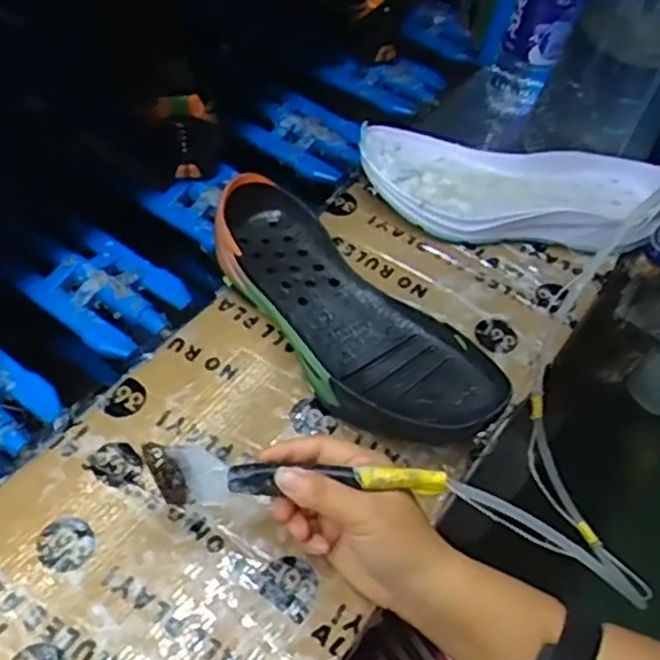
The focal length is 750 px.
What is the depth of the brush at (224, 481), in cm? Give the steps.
Opposite edges: (153, 474), (448, 487)
Actual size parallel to the image plane ≈ 17.5 cm
Size in pixels = sqrt((448 - 153)^2 + (487 - 474)^2) = 295 px
Depth = focal length * actual size / size in pixels = 750 * 17.5 / 295 = 44.5 cm
